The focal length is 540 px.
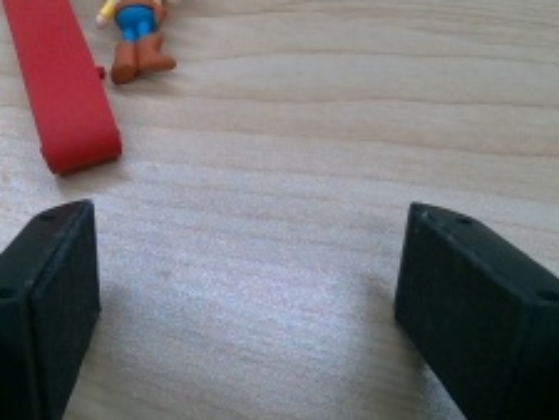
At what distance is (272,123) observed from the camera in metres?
0.132

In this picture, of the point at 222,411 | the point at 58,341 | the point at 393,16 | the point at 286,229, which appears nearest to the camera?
the point at 58,341

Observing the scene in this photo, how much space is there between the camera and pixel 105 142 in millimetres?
112

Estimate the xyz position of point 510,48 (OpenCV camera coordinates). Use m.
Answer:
(0.061, -0.043, 0.155)

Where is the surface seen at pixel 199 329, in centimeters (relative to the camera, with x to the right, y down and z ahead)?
(-1.6, 2.3, 10.3)

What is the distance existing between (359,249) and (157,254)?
4.2 cm

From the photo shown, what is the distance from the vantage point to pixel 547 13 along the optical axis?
0.537 feet

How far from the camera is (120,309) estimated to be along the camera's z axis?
0.338 feet

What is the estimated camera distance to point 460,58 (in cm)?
15.1

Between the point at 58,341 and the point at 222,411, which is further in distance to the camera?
the point at 222,411

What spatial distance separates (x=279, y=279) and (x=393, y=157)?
4.2cm

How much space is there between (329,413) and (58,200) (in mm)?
71

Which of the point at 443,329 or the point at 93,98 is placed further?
the point at 93,98

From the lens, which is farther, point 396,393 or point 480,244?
point 396,393

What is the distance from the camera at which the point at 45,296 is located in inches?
2.52

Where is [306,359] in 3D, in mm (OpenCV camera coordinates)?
(5, 28, 103)

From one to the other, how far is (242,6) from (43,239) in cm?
10.1

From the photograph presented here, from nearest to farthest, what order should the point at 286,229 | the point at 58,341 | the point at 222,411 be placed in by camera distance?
the point at 58,341, the point at 222,411, the point at 286,229

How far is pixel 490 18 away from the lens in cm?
16.0

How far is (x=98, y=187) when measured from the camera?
116mm

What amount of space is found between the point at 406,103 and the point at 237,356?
0.077 m

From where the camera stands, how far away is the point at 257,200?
12.0cm

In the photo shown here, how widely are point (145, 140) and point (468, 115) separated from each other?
7.9 cm
